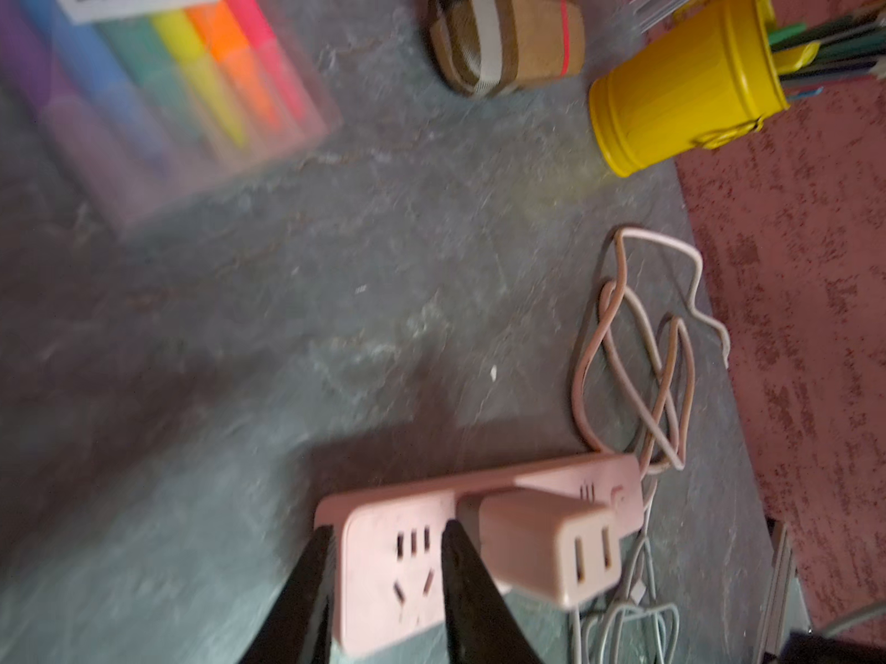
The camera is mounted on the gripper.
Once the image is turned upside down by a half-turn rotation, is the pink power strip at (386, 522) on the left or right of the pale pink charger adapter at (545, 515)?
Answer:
Right.
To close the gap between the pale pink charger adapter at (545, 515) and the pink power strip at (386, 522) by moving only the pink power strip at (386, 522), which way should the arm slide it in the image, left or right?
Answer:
Right.
